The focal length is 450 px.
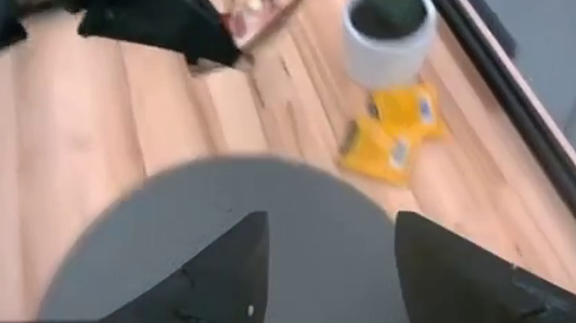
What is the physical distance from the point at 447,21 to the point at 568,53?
1219mm

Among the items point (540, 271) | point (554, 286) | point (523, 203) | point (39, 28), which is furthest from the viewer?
point (39, 28)

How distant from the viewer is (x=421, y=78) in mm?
505

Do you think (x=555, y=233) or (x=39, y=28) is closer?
(x=555, y=233)

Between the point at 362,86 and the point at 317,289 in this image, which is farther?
the point at 362,86

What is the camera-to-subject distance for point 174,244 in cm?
44.5

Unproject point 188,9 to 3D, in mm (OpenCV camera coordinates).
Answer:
(-52, -79, 233)

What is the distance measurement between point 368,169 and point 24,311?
1.186ft

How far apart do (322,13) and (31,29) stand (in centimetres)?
38.7

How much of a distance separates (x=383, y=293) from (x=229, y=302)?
37.0cm

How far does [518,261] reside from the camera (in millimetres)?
408

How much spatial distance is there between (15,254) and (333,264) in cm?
32.1

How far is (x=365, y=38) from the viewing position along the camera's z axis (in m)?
0.452

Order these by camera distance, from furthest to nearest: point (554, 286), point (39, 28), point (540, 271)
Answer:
point (39, 28)
point (540, 271)
point (554, 286)

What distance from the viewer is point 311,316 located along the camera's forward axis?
0.404 metres

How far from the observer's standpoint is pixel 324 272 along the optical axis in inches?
16.55

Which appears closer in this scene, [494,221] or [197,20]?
[197,20]

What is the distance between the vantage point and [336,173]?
1.523ft

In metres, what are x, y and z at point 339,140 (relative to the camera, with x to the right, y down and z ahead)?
(0.055, -0.022, 0.480)

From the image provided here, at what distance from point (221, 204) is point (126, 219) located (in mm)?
98

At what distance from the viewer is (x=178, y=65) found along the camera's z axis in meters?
0.545

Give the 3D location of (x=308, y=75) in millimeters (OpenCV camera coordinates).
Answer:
(24, -100, 521)

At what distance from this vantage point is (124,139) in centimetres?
50.7
